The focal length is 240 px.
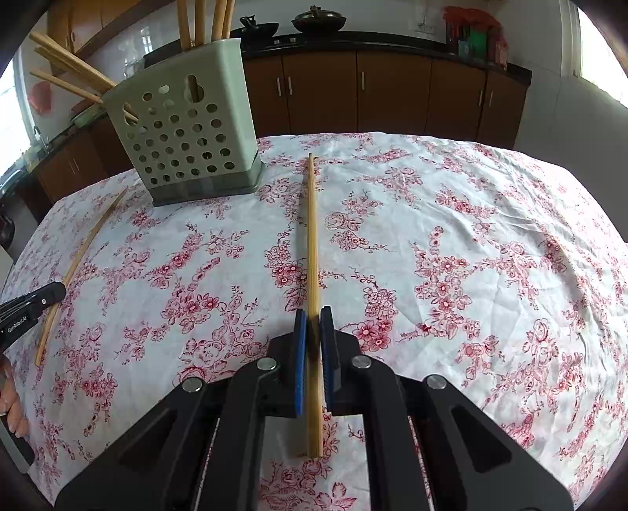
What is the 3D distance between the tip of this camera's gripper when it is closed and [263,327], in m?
0.03

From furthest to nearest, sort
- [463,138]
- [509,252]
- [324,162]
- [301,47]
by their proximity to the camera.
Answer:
[463,138] → [301,47] → [324,162] → [509,252]

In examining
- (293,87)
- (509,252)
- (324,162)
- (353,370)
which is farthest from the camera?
(293,87)

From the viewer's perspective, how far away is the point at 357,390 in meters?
0.07

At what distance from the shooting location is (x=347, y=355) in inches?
3.26

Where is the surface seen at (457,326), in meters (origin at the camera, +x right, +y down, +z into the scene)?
(0.084, 0.042, 0.119)

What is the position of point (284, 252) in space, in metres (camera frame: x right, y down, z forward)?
(-0.020, -0.002, 0.169)

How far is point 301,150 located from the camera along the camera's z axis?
0.888 ft

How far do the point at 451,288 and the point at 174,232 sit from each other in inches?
8.93

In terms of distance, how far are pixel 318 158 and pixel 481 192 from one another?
0.18 metres

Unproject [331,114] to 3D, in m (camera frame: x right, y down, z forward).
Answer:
(0.097, -0.781, 1.185)

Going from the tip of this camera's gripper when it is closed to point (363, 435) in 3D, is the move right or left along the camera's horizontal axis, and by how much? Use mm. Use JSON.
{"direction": "right", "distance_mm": 22}

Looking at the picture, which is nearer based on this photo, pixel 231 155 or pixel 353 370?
pixel 353 370

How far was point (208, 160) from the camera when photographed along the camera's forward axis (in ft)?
0.64

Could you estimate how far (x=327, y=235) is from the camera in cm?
17.7

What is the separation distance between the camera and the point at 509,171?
9.44 inches

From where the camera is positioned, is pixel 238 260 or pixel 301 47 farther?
pixel 301 47

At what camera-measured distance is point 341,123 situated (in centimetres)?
122.7

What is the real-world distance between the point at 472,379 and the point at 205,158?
259 mm

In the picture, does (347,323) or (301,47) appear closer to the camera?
(347,323)

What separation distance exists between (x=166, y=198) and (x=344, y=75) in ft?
3.98

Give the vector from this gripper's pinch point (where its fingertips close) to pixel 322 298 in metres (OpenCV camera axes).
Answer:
(0.004, -0.011, 0.013)

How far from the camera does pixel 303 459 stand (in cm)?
8.4

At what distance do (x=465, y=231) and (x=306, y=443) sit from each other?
0.19 m

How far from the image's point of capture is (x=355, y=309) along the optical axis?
5.34 inches

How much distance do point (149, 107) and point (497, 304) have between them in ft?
1.00

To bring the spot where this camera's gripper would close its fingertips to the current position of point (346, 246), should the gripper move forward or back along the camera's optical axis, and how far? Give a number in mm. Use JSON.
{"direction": "forward", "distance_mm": 39}
